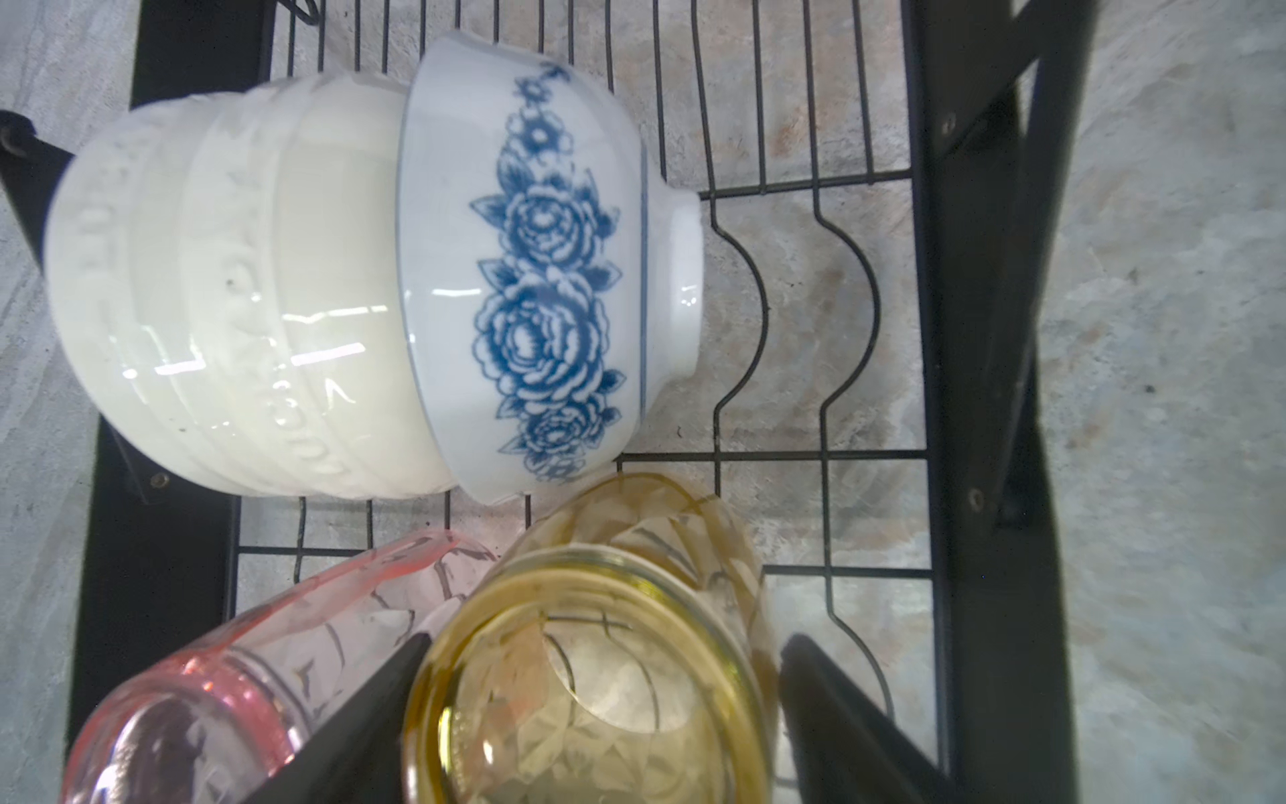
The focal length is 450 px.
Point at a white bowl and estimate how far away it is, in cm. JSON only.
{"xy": [546, 232], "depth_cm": 8.3}
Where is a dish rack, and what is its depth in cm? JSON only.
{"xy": [1002, 710], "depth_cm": 11.6}
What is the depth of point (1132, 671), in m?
0.150
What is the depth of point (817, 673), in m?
0.079
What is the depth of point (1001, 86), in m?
0.102
